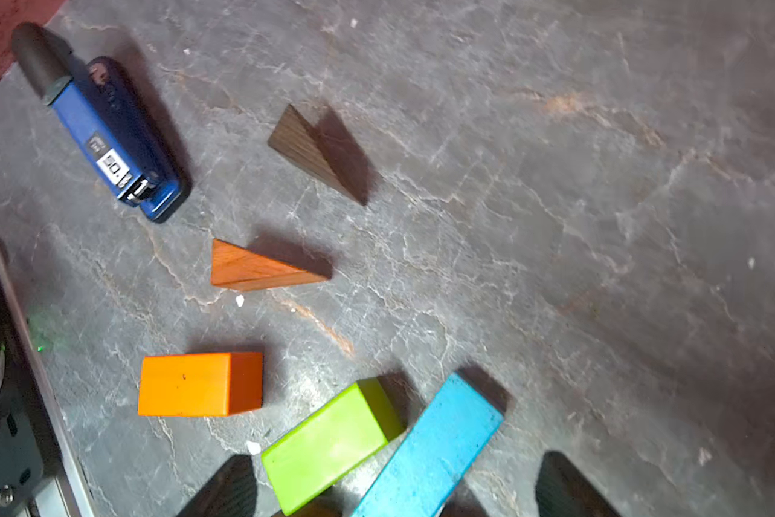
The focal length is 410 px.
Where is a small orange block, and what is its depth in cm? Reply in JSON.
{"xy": [189, 386], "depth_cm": 21.8}
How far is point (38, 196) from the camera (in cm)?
33.0
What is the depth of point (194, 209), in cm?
27.8
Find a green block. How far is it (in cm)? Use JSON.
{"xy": [355, 423], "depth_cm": 18.7}
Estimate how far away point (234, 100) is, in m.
0.286
